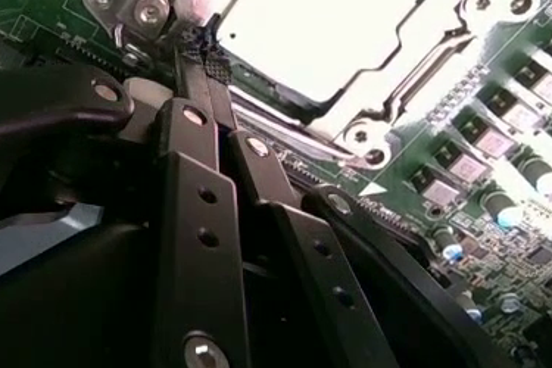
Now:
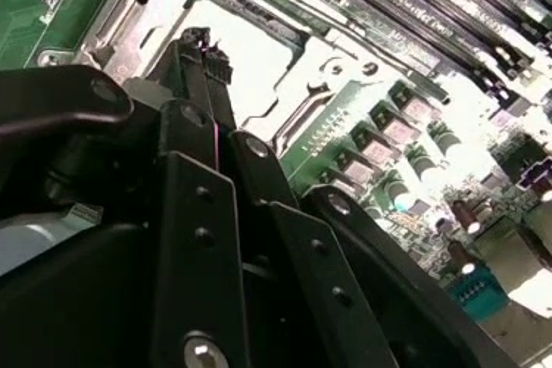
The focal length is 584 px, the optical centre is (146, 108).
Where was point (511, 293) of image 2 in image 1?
out of view
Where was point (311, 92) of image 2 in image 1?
[444, 35]
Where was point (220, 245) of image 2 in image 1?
on the gripper
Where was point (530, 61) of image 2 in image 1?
out of view
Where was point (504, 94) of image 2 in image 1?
out of view
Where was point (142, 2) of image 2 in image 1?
out of view
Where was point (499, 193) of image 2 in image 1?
out of view
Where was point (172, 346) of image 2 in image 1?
on the gripper
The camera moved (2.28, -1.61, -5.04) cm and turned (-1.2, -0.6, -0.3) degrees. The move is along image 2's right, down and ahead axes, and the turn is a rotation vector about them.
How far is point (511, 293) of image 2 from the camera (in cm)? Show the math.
In image 1: out of view, so can't triangulate
Estimated depth ≈ 21.2 cm
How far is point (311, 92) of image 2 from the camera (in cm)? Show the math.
In image 1: (444, 35)
Lens distortion: small
Corrected for the turn = (444, 35) rotated by (1.2, 0.6, 0.3) degrees = (453, 24)
Shift in x = 453 − 311 = 142 px
Pixels from centre = 453 − 146 = 307 px
Depth = (focal length × move right − pixels from centre × move ahead) / shift = (584 × 2.28 − 307 × (-5.04)) / 142 = (1331.52 − (-1547.28)) / 142 = 2878.8 / 142 = 20.3 cm
